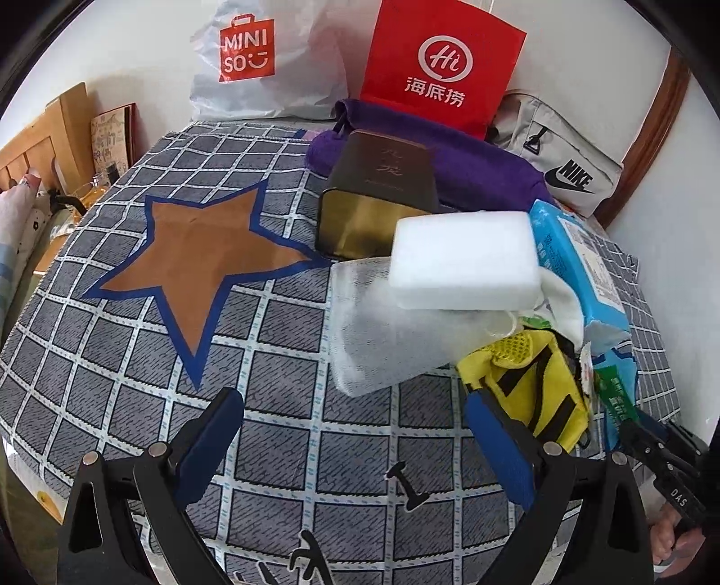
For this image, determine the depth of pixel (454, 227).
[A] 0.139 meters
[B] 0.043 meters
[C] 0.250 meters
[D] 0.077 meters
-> A
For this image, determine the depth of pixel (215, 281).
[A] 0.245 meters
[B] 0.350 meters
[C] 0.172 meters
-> C
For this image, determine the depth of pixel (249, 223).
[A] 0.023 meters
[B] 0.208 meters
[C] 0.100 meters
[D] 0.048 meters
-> B
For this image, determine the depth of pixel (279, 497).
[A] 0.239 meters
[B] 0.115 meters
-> B
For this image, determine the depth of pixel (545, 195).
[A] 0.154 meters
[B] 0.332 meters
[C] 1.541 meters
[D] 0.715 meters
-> B
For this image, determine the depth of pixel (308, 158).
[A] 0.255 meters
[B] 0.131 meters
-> A
